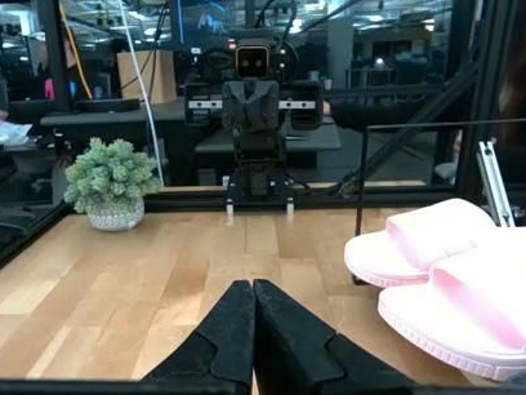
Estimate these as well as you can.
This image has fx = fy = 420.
Q: In image coordinates where x increases rightward, what sign, negative or positive, does the horizontal displacement from the green potted plant at (111, 177) to the pink slide at (515, 310) have?
A: positive
Q: To pan the camera from the pink slide at (515, 310) toward the green potted plant at (111, 177), which way should it not turn, right or left?
A: right
